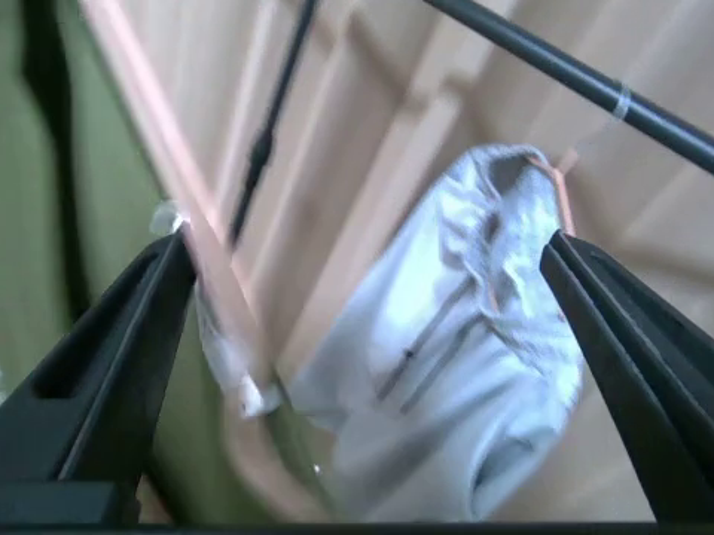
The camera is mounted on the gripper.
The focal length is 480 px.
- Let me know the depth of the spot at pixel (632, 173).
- approx. 548 millimeters
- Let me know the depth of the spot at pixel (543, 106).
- approx. 579 millimeters
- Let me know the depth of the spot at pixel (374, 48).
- approx. 687 millimeters
